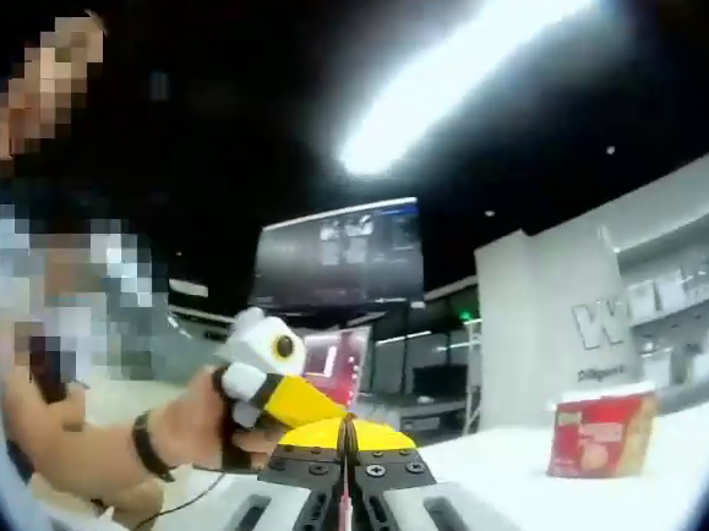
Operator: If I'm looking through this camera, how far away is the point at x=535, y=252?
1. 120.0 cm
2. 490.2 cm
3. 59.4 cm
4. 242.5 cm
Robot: 4.
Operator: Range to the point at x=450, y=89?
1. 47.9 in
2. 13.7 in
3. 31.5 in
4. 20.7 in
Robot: 1.
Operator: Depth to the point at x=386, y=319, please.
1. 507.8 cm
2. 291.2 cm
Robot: 1.
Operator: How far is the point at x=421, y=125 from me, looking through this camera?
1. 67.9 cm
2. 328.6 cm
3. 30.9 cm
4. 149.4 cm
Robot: 4.
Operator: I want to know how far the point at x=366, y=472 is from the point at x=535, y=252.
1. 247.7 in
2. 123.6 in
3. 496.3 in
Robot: 2.
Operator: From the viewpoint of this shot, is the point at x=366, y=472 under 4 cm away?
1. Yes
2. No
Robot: 2.
